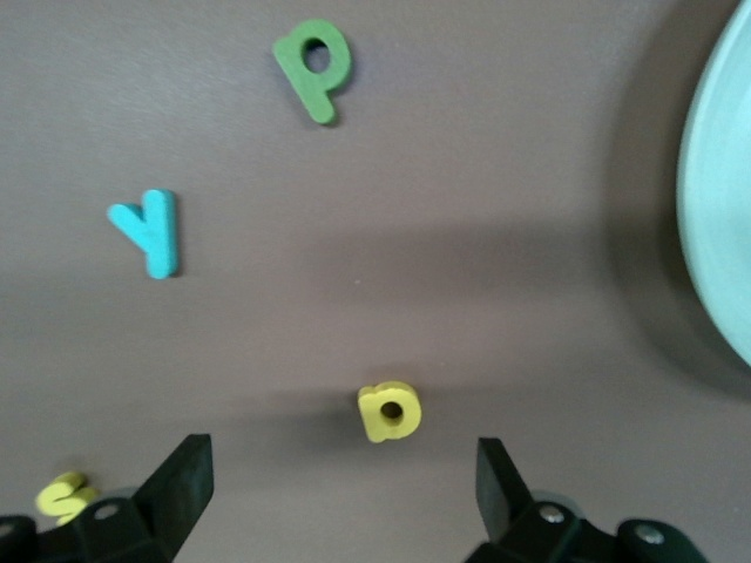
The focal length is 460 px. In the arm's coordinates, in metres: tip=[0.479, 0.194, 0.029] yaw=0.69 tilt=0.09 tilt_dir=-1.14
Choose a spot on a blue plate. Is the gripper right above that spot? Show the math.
Blue plate: pixel (716, 151)
Where the gripper would land: (354, 401)
Error right in the picture ≈ 0.132 m
Error up in the picture ≈ 0.104 m
Picture right, in the arm's axes = (cos(yaw), sin(yaw)) = (cos(0.69), sin(0.69)) = (0.771, 0.637)
Picture up, in the arm's axes = (-sin(yaw), cos(yaw)) = (-0.637, 0.771)
Move = error right × picture right + error up × picture up = 0.132 × (0.771, 0.637) + 0.104 × (-0.637, 0.771) = (0.036, 0.164) m
Goal = tip + move = (0.479, 0.194) + (0.036, 0.164) = (0.515, 0.358) m
Distance to move = √(0.036² + 0.164²) = 0.168 m
Lined up (within 0.02 m)? 0.168 ≥ 0.02, so no
